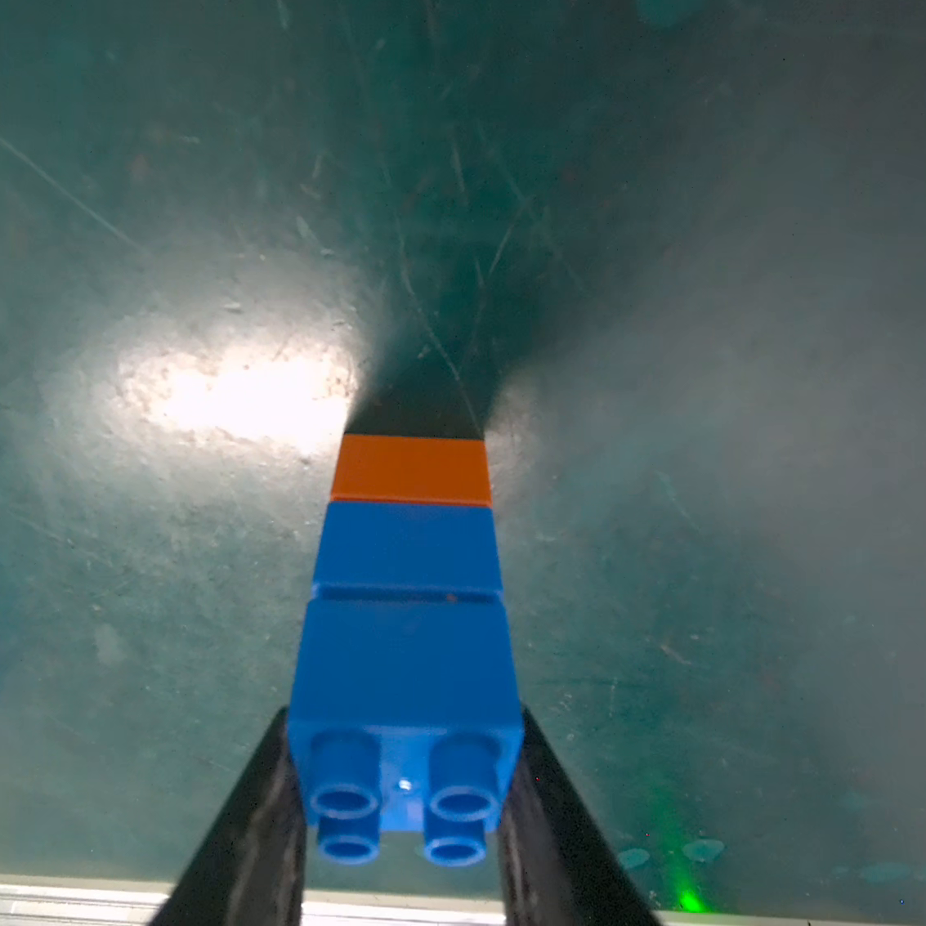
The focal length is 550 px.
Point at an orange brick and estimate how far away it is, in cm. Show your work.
Location: (388, 467)
Endpoints: (337, 467), (488, 472)
Apparent size = sqrt((488 - 337)^2 + (472 - 467)^2) = 151 px
Real size ≈ 3.1 cm
Depth = focal length * real size / apparent size = 550 * 3.1 / 151 = 11.3 cm
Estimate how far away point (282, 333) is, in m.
0.11
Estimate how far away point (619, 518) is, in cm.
13.2
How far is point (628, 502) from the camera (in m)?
0.13
